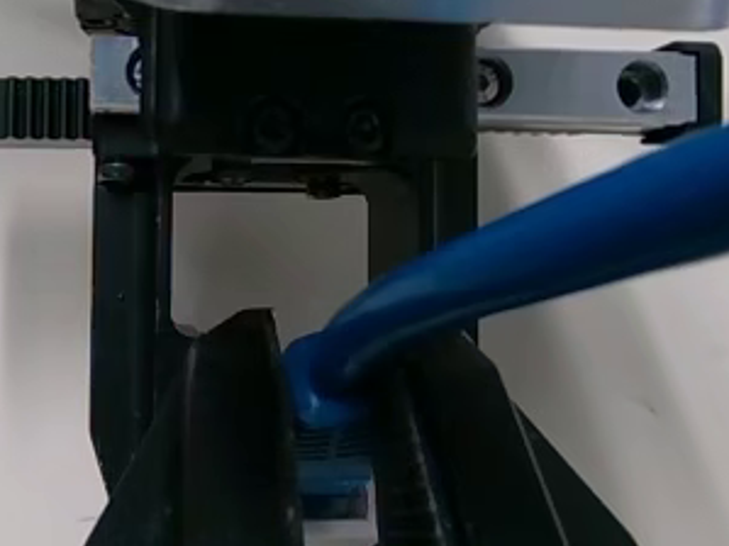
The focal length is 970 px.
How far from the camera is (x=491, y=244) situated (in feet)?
0.20

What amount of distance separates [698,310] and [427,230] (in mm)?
96

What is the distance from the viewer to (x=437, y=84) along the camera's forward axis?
0.11 meters

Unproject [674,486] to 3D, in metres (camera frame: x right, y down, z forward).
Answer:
(0.051, 0.036, 0.172)

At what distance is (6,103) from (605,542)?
0.307 feet

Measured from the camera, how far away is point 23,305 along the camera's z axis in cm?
16.5

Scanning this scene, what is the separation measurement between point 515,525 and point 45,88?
88 mm

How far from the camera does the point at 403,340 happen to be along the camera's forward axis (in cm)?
7.2

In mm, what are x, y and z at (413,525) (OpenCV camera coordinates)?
(3, 18, 71)

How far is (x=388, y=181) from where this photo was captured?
0.382 ft

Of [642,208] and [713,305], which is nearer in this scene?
[642,208]

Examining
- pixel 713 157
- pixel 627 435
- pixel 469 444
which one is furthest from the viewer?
pixel 627 435

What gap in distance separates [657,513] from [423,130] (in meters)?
0.09

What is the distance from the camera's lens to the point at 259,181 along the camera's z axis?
0.13m

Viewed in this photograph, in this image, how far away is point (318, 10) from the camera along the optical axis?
0.08 metres

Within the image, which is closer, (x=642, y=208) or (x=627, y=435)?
(x=642, y=208)

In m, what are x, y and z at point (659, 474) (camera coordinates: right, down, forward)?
(0.049, 0.034, 0.173)

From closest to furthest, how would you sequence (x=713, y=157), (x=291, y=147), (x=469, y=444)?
1. (x=713, y=157)
2. (x=469, y=444)
3. (x=291, y=147)

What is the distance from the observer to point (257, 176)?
12.6 cm

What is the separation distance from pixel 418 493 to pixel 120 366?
0.168ft

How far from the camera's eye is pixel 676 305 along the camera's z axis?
0.19 m

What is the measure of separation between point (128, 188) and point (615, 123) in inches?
2.58
